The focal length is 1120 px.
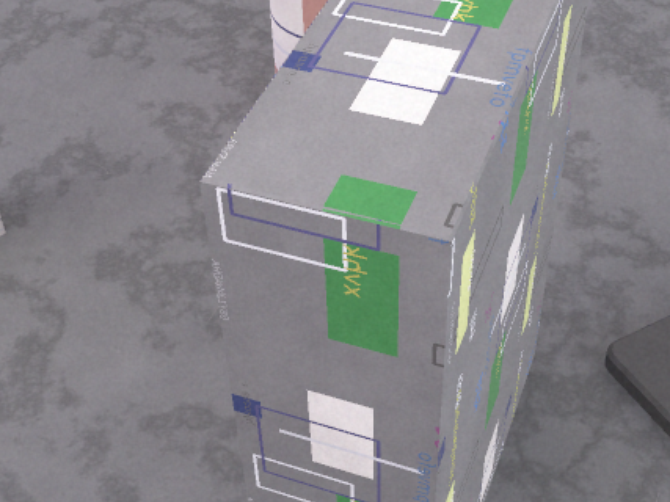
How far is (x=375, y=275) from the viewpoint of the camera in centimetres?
27.3

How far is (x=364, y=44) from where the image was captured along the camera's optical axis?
0.31 metres

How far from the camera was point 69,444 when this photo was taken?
1.634ft

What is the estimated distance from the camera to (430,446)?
0.31 meters

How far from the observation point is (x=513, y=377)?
1.512 feet

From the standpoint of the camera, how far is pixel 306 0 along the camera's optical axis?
0.59m

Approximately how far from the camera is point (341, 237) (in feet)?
0.88

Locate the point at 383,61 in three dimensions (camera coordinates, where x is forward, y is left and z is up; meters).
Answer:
(0.306, -0.013, 0.051)

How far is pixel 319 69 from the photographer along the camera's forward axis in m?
0.30

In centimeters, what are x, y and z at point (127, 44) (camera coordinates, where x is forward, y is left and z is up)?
(72.3, 13.3, 13.2)

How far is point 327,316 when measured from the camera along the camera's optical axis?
0.29m
